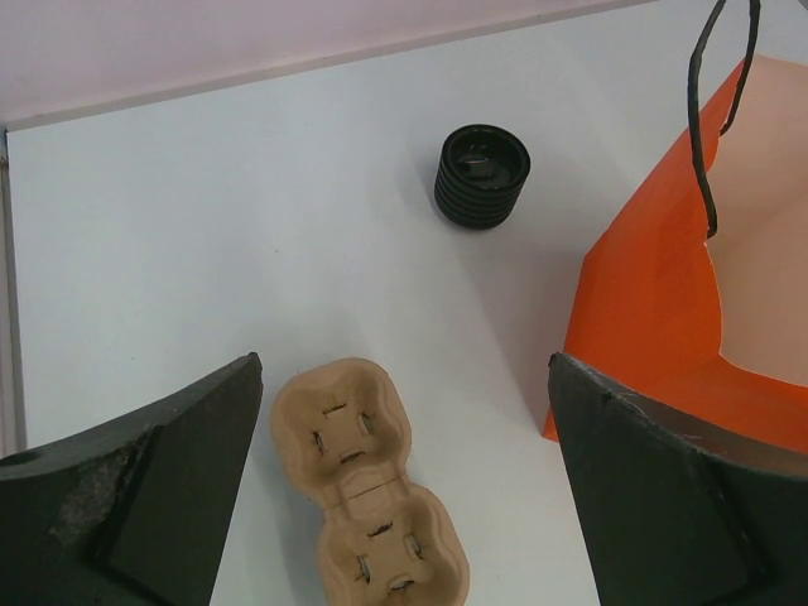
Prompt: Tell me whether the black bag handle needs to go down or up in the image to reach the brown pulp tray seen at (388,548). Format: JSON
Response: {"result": "down"}

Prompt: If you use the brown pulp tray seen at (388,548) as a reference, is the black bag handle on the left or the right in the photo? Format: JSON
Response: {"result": "right"}

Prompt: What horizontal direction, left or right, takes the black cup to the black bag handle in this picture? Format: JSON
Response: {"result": "right"}

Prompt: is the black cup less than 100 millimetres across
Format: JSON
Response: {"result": true}

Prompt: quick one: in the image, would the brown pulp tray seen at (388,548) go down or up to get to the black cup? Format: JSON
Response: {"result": "up"}

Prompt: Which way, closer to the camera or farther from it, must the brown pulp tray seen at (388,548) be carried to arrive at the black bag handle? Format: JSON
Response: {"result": "closer"}

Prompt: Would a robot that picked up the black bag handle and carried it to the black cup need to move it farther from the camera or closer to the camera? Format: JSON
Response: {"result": "farther"}

